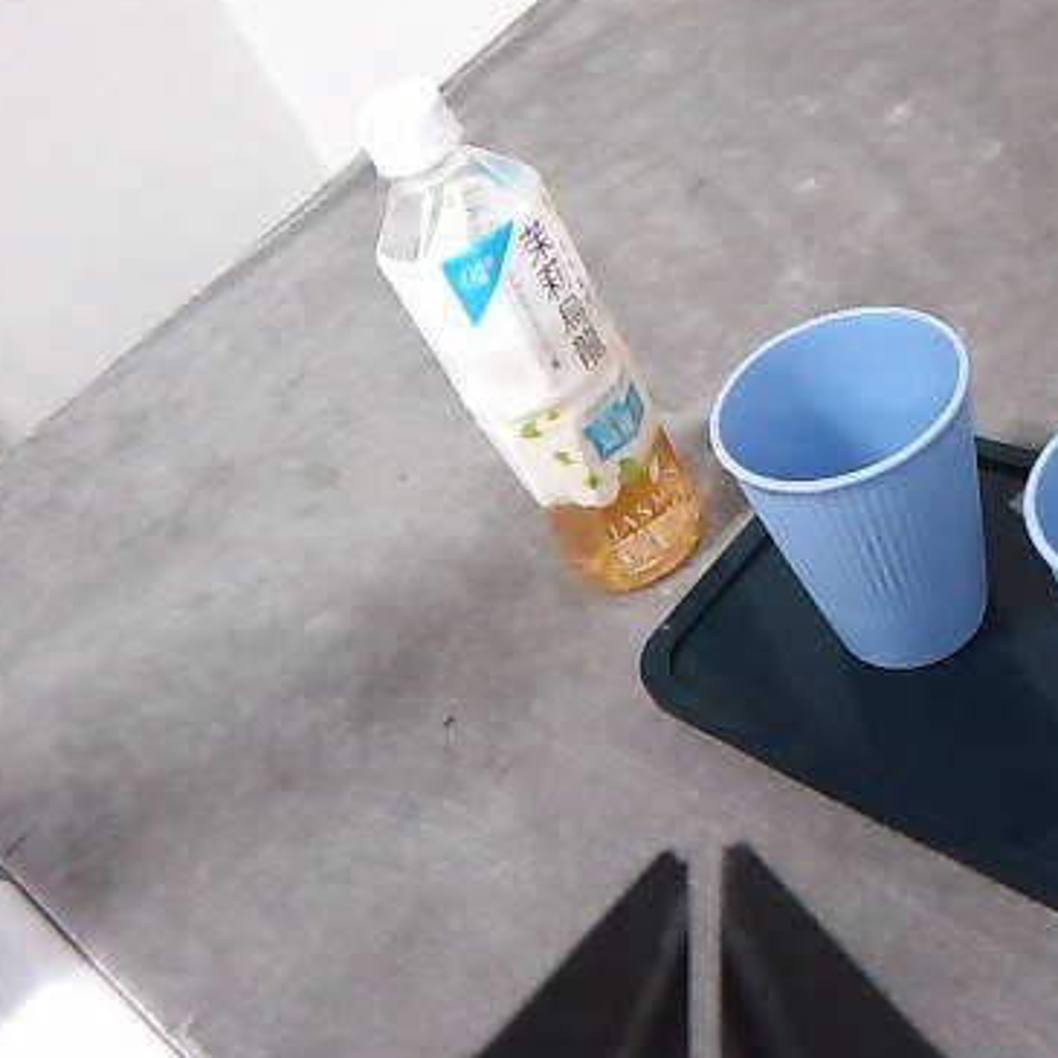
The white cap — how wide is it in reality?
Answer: 2.9 cm
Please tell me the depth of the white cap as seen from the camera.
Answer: 41.5 cm
